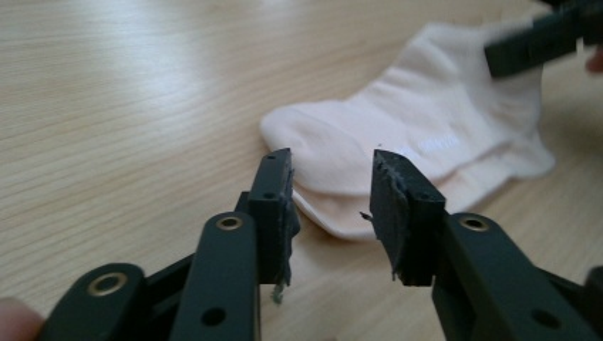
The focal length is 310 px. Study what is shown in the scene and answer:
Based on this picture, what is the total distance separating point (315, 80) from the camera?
21.5 centimetres

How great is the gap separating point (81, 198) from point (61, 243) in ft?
0.070

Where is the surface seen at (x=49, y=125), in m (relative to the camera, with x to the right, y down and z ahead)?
(-0.128, -0.023, 0.155)

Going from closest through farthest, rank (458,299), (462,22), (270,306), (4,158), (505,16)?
(458,299)
(270,306)
(4,158)
(462,22)
(505,16)

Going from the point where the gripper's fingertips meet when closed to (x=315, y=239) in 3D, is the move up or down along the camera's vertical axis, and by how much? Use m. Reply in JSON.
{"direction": "down", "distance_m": 0.023}

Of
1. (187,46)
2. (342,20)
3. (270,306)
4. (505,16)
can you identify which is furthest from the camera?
(505,16)

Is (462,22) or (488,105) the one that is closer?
(488,105)

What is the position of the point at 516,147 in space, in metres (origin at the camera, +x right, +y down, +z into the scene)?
(0.137, -0.015, 0.195)

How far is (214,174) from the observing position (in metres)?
0.152

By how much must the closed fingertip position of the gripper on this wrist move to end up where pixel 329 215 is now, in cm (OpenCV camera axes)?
(0.2, 1.2, 2.1)

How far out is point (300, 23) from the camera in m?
0.266

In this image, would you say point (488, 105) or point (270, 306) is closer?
point (270, 306)

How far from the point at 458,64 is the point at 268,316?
191mm

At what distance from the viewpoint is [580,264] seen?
0.151m

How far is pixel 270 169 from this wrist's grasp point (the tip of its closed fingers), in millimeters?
31

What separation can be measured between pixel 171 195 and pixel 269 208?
0.084 metres

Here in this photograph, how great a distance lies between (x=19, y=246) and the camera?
0.382ft

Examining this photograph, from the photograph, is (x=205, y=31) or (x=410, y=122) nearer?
(x=410, y=122)

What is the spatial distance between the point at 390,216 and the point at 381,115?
11.8cm

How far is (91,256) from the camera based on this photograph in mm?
118

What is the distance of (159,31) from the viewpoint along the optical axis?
22.4 centimetres

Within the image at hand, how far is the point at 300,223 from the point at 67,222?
9.7cm

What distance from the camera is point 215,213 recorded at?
138 mm

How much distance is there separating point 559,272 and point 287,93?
6.85 inches

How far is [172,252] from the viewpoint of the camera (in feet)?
0.408

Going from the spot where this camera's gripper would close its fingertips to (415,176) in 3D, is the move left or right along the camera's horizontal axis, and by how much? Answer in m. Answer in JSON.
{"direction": "right", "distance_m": 0.022}

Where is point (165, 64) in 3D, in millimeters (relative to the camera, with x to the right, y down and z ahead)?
(-89, -69, 201)
